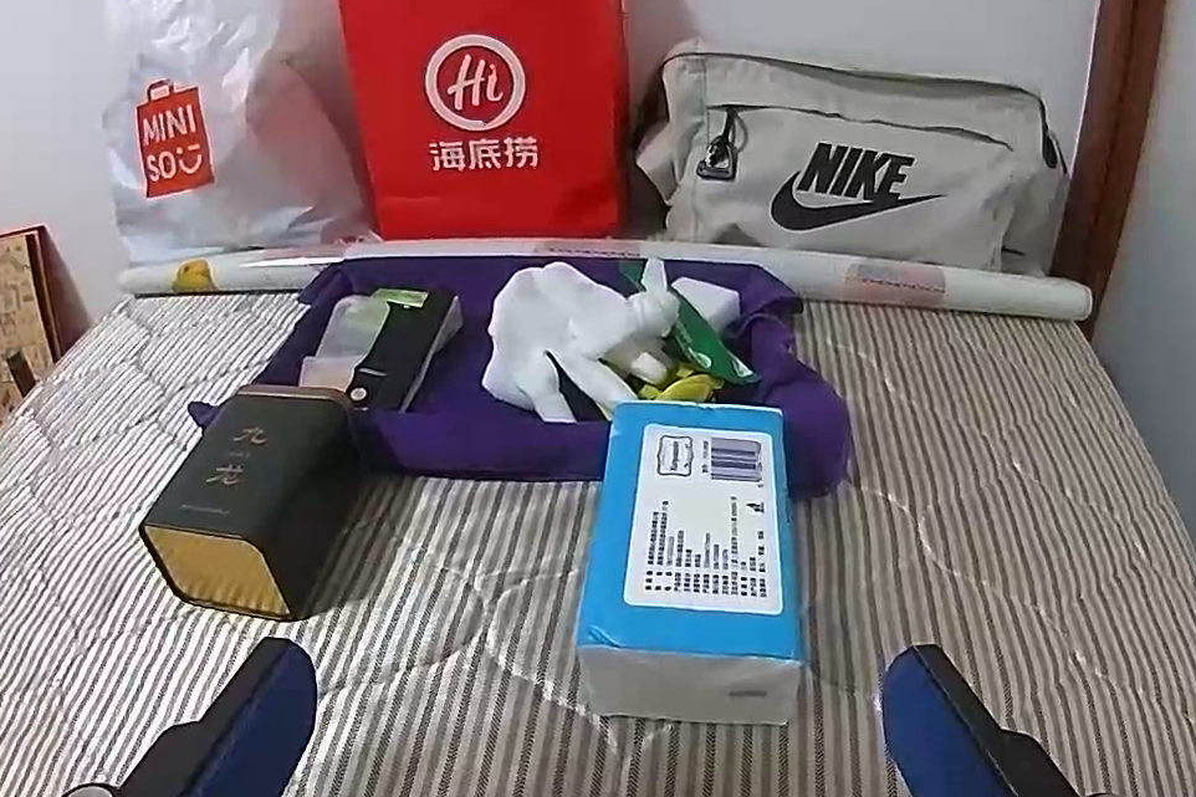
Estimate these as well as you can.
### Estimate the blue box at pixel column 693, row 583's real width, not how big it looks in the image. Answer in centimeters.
Close to 9 centimeters.

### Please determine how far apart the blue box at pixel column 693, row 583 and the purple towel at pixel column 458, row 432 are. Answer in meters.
roughly 0.18 meters

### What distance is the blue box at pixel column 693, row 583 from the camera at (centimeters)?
About 31 centimeters.

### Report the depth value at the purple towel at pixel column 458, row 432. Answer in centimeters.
43 centimeters from the camera.

